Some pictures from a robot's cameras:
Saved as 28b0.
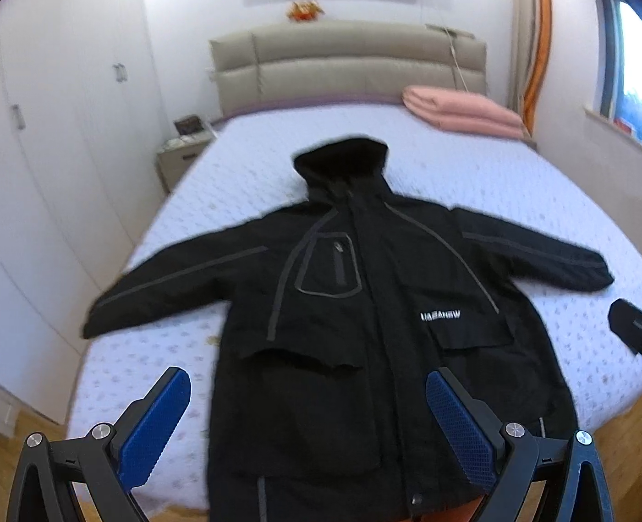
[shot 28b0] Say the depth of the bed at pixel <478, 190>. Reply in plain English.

Roughly 0.791 m from the viewpoint.

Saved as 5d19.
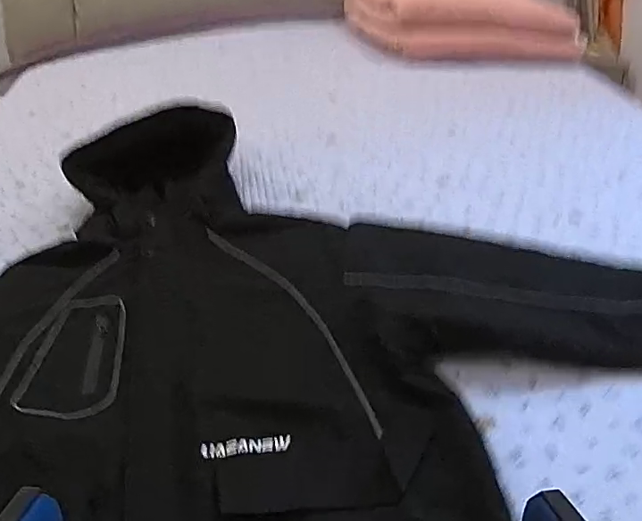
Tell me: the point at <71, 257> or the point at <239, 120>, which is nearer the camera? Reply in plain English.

Pretty sure it's the point at <71, 257>.

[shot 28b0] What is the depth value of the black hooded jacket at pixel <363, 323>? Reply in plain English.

Looks like 0.417 m.

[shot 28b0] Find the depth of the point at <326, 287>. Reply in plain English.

That's 0.478 m.

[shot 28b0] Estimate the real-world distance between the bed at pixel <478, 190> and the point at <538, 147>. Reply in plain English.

Roughly 1.878 m.

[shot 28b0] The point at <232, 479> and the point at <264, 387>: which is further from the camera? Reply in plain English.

Looks like the point at <264, 387>.

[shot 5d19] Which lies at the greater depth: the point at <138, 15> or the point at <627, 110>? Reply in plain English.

The point at <138, 15> is further.

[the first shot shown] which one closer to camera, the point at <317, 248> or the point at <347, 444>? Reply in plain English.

That would be the point at <347, 444>.

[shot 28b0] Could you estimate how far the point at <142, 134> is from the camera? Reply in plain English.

The camera is 1.557 m from the point at <142, 134>.

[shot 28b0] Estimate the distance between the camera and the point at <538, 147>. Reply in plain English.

Somewhere near 1.774 m.

